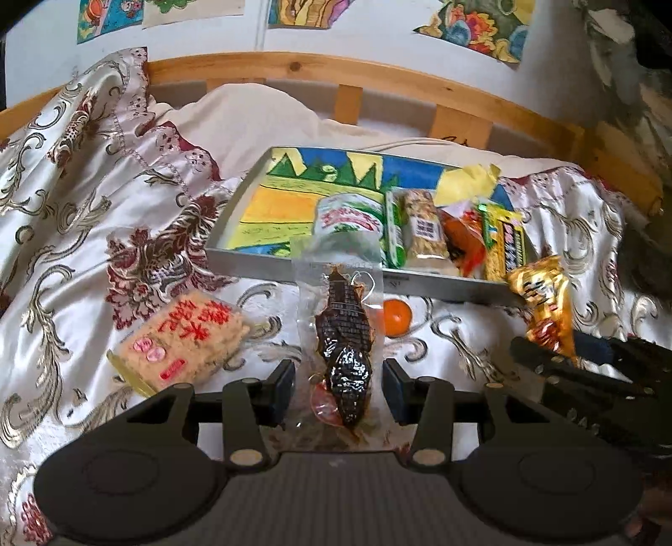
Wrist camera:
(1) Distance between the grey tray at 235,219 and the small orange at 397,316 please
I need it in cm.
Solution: 21.9 cm
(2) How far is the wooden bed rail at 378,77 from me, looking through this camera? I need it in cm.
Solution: 46.3 cm
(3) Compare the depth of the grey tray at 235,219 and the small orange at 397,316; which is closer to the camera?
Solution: the small orange
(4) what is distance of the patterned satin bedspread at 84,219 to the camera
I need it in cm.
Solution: 25.8 cm
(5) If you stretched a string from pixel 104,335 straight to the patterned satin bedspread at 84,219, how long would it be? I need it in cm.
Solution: 15.4 cm
